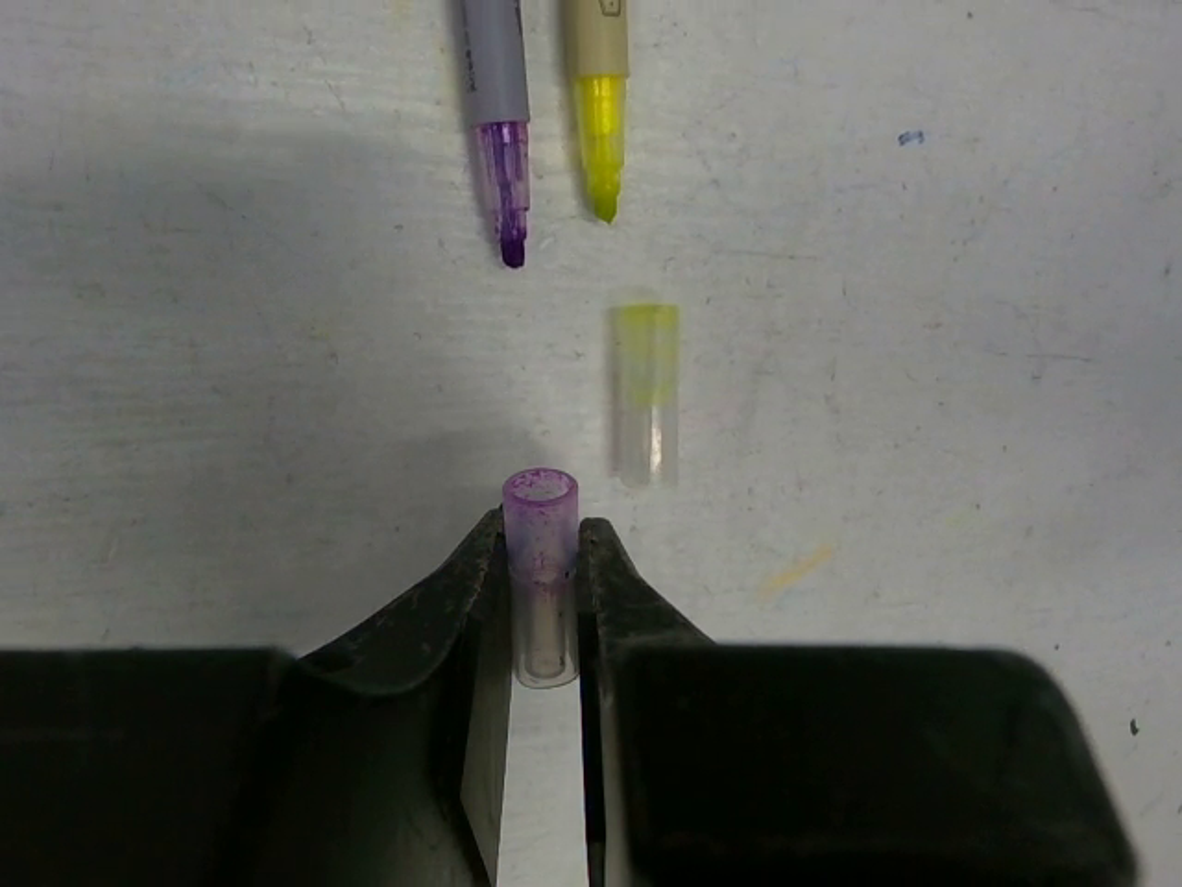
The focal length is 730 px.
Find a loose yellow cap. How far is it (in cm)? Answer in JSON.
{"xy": [645, 392], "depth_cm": 16.1}
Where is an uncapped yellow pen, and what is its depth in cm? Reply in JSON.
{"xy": [599, 115], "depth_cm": 13.3}
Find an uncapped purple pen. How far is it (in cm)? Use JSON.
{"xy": [499, 148], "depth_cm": 13.2}
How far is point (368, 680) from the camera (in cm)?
6.7
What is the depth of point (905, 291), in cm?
17.4
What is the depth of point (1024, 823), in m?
0.029
